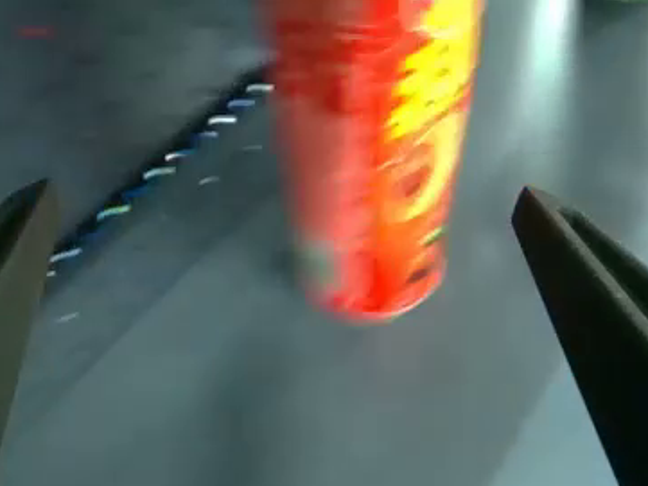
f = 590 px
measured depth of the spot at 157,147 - 26 centimetres.
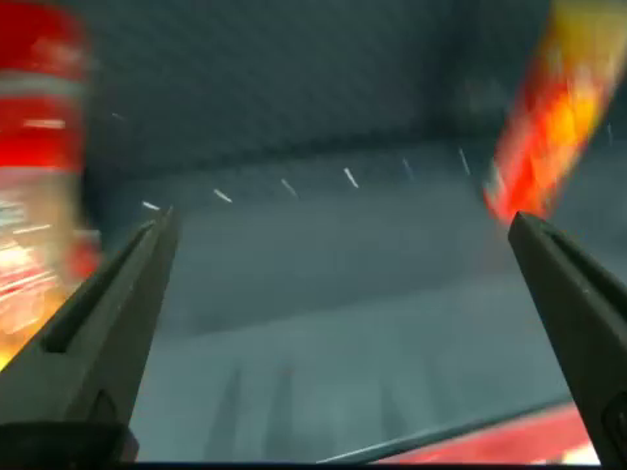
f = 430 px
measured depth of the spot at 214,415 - 29 centimetres.
